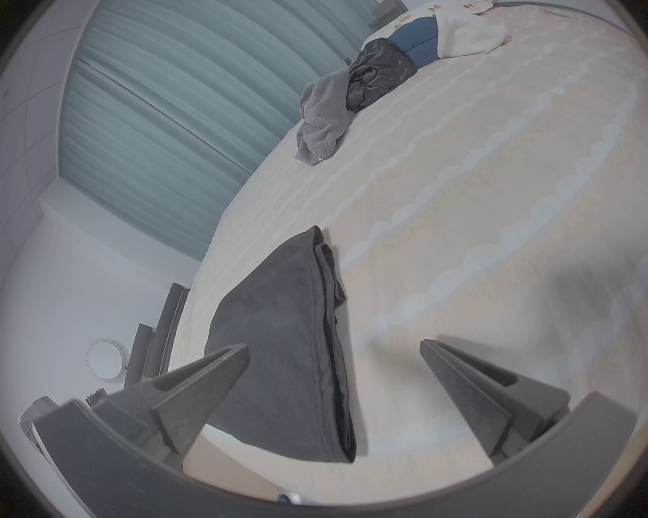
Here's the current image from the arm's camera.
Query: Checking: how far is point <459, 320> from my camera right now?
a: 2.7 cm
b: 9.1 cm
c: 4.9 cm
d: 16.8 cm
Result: b
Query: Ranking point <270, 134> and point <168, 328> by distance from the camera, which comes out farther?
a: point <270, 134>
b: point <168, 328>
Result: b
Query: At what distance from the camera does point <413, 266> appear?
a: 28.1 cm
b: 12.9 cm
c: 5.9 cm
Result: b
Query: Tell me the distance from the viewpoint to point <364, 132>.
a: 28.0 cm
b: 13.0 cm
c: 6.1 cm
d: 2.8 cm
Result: a
